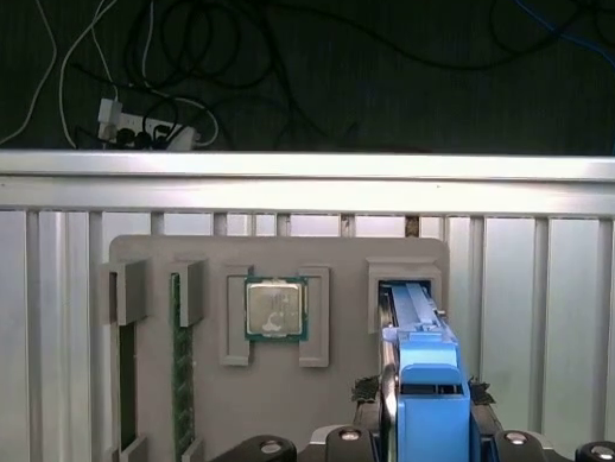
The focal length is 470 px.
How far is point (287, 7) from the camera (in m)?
1.083
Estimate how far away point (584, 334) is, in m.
0.290
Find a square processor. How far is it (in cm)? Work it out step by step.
Location: (276, 301)
Edge pixels: (276, 278), (276, 339)
Size in the image = 339 - 278 = 61 px
Actual size: about 3.6 cm
Depth = focal length * actual size / size in the image = 470 * 3.6 / 61 = 27.7 cm
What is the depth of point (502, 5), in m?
1.077
